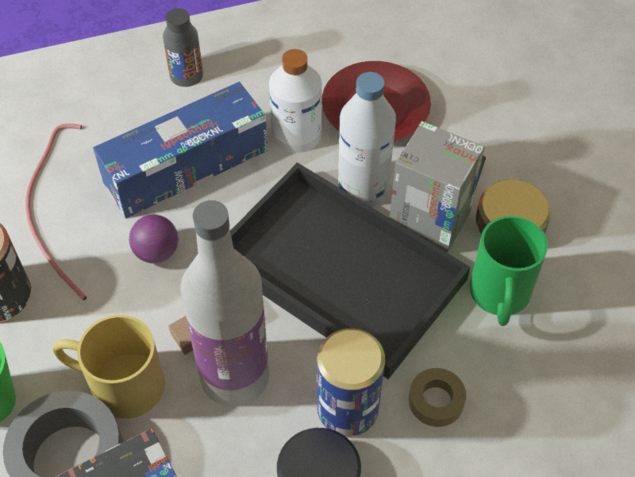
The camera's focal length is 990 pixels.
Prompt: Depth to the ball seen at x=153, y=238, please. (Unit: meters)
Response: 1.122

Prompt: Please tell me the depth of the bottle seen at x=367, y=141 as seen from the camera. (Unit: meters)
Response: 1.106

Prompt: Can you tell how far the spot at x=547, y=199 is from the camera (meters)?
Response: 1.177

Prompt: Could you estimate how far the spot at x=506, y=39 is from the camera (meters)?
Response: 1.371

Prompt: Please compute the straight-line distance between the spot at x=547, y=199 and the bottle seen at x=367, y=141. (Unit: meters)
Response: 0.236

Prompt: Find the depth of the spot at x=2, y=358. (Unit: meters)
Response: 0.993

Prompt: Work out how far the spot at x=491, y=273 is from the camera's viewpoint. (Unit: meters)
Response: 1.068

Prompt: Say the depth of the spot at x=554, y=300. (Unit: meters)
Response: 1.138

